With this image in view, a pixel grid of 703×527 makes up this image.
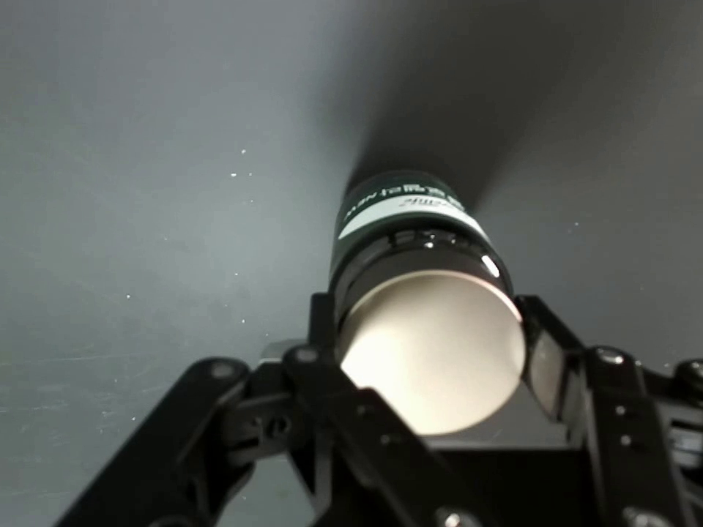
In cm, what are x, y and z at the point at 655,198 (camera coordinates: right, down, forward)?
(15.0, -3.2, 27.2)

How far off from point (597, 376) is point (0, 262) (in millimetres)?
300

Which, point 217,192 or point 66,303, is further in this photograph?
point 66,303

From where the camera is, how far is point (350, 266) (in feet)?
0.569

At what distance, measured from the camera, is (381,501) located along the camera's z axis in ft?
0.252

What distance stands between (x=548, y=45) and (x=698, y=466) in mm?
186

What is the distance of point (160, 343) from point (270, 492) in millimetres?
135

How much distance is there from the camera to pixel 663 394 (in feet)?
0.397

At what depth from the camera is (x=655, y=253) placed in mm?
285

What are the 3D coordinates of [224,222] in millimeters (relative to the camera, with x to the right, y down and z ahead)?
(-66, -22, 278)

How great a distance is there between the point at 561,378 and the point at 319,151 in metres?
0.166

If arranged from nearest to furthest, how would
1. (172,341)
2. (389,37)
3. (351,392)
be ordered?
(351,392)
(389,37)
(172,341)

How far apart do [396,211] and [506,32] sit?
0.112 m

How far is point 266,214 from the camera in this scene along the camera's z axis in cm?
27.6

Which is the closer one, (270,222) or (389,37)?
(389,37)

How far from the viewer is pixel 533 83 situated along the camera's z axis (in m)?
0.248

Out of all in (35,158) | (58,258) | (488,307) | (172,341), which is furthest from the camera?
(172,341)

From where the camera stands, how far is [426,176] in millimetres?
250

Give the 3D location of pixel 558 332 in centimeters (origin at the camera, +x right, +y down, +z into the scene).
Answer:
(5.3, 1.8, 14.1)

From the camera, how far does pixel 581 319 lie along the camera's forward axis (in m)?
0.303

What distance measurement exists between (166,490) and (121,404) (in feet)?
0.919

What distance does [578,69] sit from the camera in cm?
24.6

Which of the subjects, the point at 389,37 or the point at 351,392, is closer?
the point at 351,392
